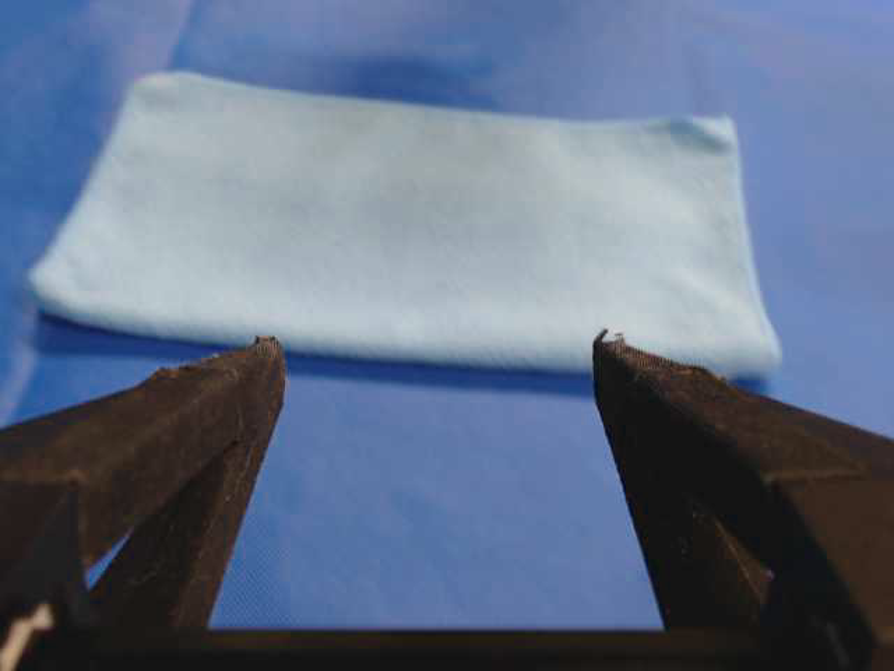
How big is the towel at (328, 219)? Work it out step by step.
True size ≈ 28.2 cm
Edge pixels: (79, 199), (752, 254)
Size in pixels = √((752 - 79)² + (254 - 199)²) = 675 px
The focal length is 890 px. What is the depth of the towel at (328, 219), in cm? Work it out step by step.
Depth = focal length × true size / size in pixels = 890 × 28.2 / 675 = 37.2 cm
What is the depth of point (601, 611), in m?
0.284
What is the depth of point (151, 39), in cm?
44.6
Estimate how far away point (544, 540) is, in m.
0.299
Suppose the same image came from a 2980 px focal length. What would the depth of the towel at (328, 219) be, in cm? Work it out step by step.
Depth = focal length × true size / size in pixels = 2980 × 28.2 / 675 = 124.5 cm
